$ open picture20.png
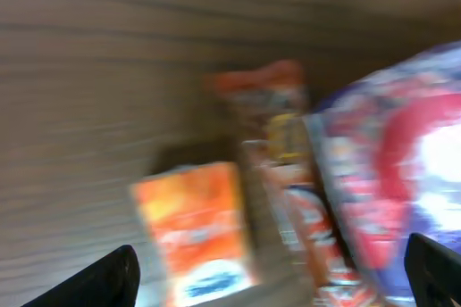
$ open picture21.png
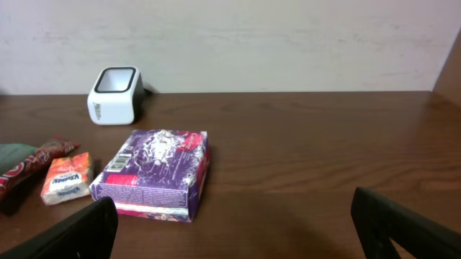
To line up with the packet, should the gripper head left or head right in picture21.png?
Left

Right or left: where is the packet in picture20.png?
Right

